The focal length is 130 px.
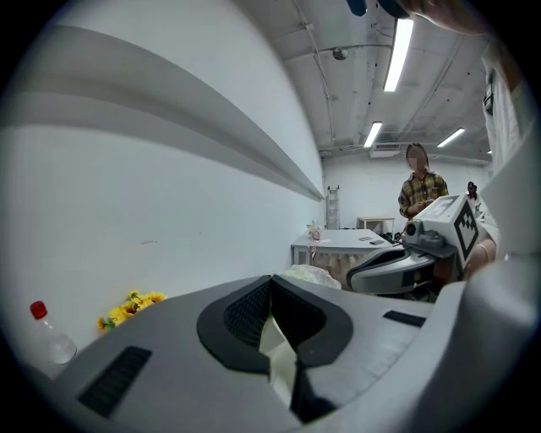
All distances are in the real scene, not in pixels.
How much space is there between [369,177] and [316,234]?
405.4 centimetres

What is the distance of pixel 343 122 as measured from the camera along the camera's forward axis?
253.0 centimetres

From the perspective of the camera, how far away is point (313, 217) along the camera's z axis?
2.566 meters

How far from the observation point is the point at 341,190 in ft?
13.703

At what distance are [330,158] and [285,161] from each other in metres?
4.343

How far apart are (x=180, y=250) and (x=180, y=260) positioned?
0.030m

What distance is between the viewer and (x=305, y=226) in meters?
1.925

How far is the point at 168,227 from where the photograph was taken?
1.048ft

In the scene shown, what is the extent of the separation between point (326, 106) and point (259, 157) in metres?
2.442

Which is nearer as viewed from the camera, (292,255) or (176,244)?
(176,244)

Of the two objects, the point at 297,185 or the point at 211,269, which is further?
the point at 297,185

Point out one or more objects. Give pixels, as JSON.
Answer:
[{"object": "person", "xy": [421, 192]}]

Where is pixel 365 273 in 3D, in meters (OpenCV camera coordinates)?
(0.109, 0.066, 0.119)

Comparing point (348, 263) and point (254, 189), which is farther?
point (348, 263)

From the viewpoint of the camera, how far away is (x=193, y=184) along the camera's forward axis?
1.295ft

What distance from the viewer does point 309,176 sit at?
155.1cm

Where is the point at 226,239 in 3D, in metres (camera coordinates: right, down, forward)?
(-0.184, 0.104, 0.531)

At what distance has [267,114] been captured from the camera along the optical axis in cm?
56.3
